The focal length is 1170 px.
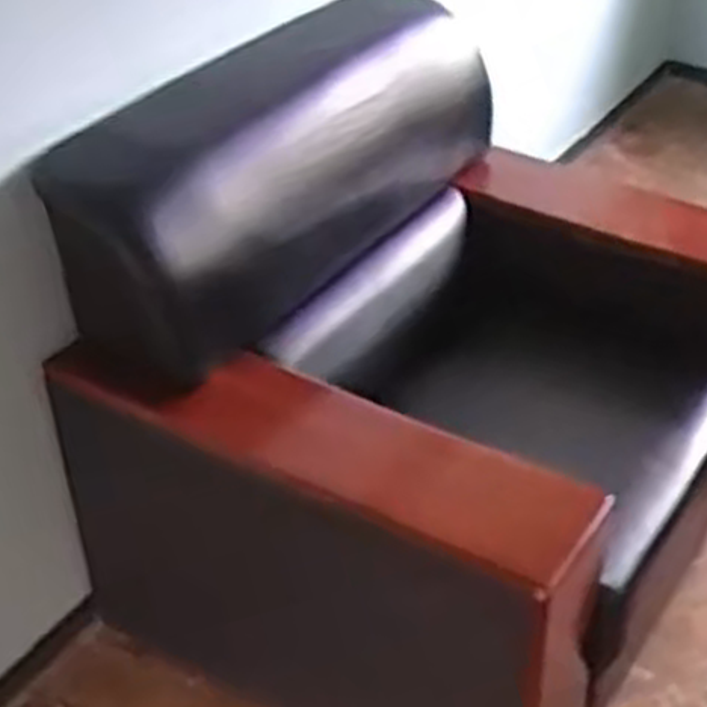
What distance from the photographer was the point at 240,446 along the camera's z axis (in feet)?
5.225

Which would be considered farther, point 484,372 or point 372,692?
point 484,372

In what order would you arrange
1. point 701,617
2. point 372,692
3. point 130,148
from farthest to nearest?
point 701,617 → point 372,692 → point 130,148

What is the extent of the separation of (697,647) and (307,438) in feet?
2.364

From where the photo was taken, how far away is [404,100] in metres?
1.830

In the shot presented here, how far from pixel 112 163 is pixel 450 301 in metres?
0.699

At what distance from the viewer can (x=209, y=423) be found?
5.277 feet

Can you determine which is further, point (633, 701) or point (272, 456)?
point (633, 701)

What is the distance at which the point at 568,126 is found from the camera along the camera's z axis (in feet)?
9.290

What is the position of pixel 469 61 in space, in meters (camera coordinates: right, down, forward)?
(0.195, -0.495, 1.956)

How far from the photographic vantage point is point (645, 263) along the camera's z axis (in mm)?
1871

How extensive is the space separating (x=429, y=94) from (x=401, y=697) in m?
0.911

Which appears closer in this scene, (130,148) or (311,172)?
(130,148)

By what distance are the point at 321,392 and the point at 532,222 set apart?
1.758ft

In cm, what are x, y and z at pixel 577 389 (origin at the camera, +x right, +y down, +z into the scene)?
(37.1, 5.9, 192.0)

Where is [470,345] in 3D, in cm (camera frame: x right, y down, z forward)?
(20.0, -1.5, 199.2)

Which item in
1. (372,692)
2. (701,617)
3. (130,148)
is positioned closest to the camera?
(130,148)

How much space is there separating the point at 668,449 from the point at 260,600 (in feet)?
2.075

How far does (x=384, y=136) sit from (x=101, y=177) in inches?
19.49

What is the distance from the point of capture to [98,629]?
6.062ft

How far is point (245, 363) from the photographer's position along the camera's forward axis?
1.634 meters

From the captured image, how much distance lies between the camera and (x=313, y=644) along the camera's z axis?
1674 millimetres

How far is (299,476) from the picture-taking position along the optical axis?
5.179 ft
